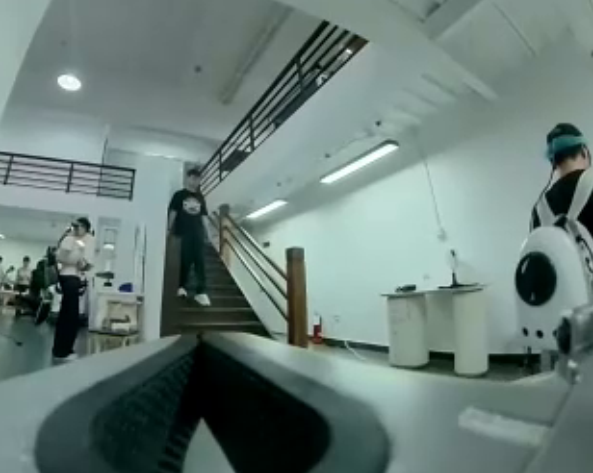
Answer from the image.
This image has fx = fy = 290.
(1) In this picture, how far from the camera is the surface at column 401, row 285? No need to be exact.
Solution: That's 365 cm.
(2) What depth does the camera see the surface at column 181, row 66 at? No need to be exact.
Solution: Depth: 523 cm.
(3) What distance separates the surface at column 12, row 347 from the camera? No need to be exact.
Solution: Roughly 213 cm from the viewpoint.
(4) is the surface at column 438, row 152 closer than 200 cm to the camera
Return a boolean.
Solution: false
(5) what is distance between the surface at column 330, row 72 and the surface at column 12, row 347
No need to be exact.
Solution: I'd say 493 cm.
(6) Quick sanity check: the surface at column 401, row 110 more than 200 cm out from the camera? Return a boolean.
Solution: true
